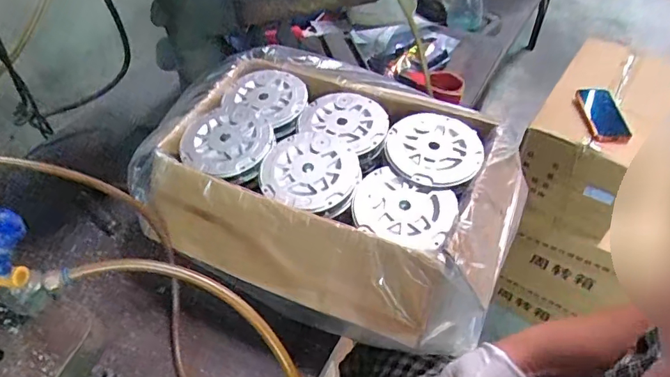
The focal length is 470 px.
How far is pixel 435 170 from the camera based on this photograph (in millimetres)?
642

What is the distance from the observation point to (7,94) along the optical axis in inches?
41.66

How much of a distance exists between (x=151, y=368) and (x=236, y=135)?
36.2cm

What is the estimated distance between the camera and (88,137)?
1.065 metres

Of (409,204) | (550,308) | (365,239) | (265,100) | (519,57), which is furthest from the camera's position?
(519,57)

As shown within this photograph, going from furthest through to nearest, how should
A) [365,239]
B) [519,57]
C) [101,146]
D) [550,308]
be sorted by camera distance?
[519,57] > [550,308] > [101,146] > [365,239]

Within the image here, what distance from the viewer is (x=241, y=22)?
92.7 centimetres

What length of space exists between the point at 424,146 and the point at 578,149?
18.10 inches

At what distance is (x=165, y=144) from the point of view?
2.268 ft

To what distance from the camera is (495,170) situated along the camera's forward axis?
2.081ft

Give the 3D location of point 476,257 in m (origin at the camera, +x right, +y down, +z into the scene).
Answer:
(0.173, 0.085, 0.574)

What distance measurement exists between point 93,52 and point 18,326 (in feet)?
3.394

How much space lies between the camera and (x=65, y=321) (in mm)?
395

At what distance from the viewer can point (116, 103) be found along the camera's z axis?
1.026m

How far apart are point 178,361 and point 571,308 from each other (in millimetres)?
1015

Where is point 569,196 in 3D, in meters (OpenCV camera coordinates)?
(0.515, 0.018, 1.031)

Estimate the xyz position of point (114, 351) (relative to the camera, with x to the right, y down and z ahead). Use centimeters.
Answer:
(-33.4, 24.8, 71.4)

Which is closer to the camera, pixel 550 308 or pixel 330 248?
pixel 330 248

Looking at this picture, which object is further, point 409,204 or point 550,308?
point 550,308

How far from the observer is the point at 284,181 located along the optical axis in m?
0.647

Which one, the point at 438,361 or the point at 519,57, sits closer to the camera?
the point at 438,361

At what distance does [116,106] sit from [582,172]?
1007mm

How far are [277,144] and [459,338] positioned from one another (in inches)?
15.38
